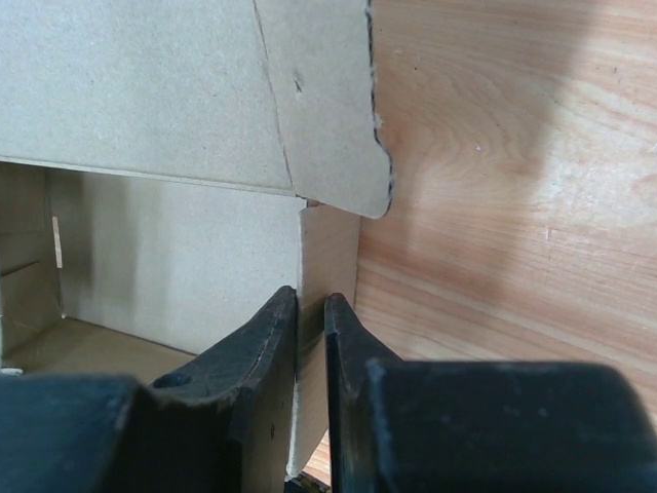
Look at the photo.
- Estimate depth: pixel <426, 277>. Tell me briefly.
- Close to 170 mm.
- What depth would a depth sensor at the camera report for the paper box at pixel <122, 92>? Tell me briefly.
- Roughly 126 mm from the viewpoint.
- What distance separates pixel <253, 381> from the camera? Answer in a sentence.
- I'd say 73 mm.
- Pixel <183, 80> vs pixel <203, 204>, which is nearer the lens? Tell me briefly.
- Pixel <183, 80>, it seems.
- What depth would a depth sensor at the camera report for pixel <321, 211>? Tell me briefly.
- About 133 mm.
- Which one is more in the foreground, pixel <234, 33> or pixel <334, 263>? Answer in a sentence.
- Pixel <234, 33> is in front.
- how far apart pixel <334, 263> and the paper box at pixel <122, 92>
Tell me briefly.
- About 83 mm apart.
